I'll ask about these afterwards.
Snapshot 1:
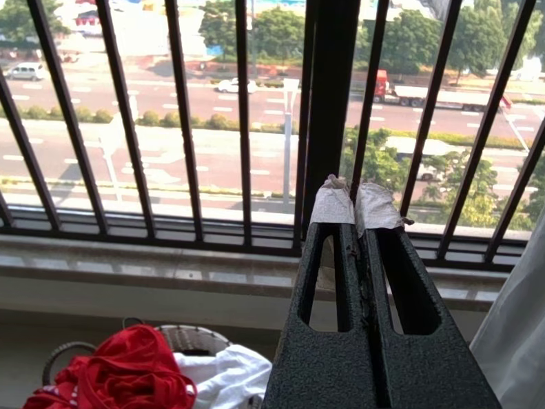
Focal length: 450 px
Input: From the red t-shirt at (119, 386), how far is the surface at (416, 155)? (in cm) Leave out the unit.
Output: 75.9
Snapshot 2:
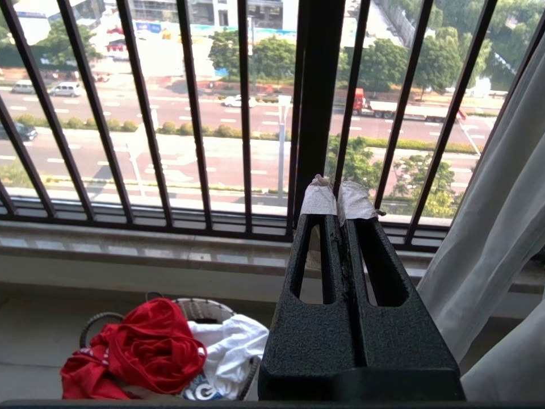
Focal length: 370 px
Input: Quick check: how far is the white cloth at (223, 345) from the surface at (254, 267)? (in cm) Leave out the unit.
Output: 32.0
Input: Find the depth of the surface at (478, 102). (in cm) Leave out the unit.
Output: 86.9
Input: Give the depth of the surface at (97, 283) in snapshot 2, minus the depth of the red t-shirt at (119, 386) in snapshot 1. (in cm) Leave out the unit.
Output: 47.0
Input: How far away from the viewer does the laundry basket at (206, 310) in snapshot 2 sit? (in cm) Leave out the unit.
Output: 100.5
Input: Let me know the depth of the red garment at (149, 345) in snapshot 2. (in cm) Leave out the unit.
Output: 87.9
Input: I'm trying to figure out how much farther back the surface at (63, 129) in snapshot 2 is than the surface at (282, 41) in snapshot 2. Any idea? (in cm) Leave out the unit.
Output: 21.7
